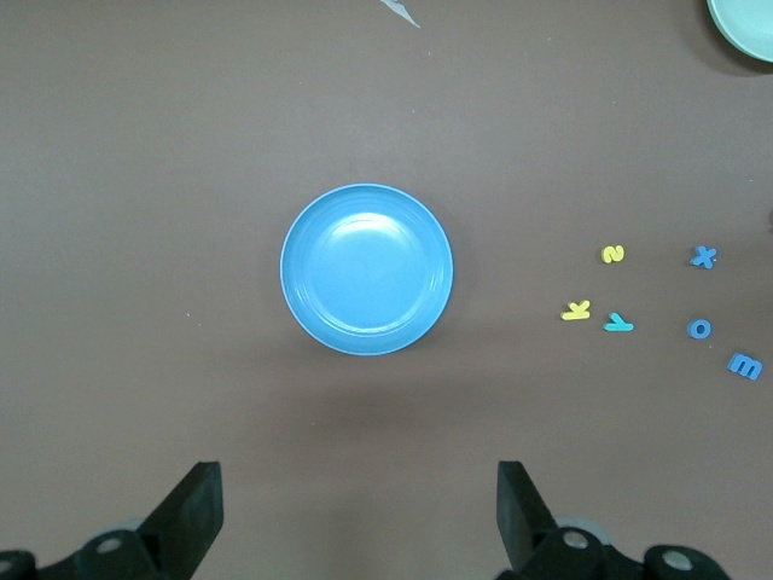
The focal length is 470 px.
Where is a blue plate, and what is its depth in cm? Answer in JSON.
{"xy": [367, 268], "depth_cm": 55.2}
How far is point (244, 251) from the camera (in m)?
0.554
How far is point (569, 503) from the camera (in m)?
0.604
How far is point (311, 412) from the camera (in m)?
0.582
